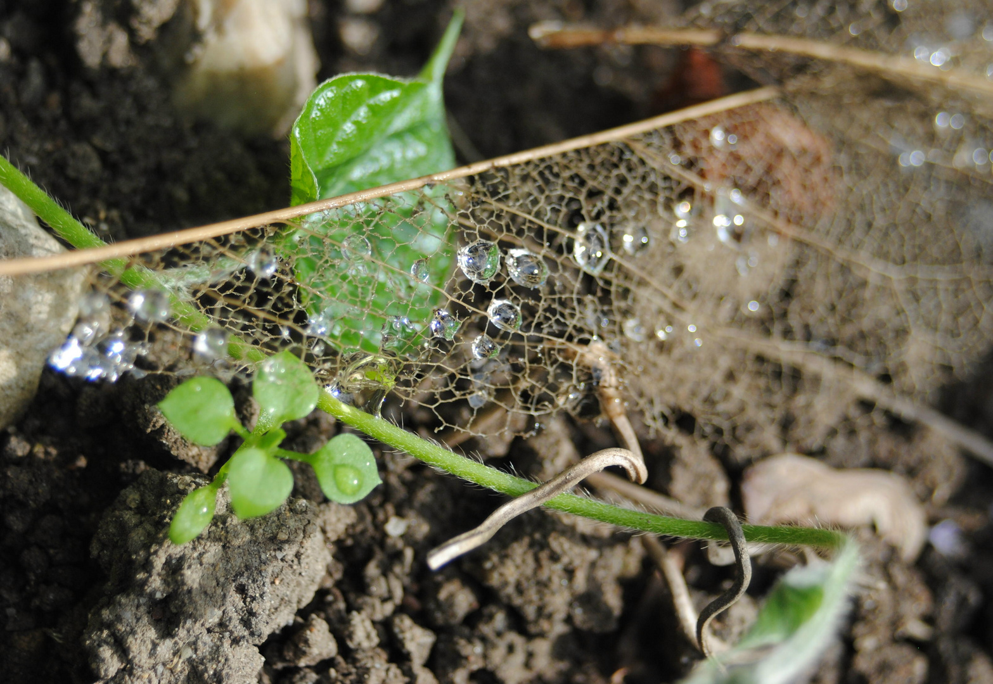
true distance the pointed green leaf at column 371, row 130 to the small seedling at column 262, row 445:
35 millimetres
3D distance between the round green leaflet at column 201, row 411 and the point at column 780, row 280:
66 millimetres
the curled dry stem at column 536, row 501 / the point at column 90, row 483 distance:
41 millimetres
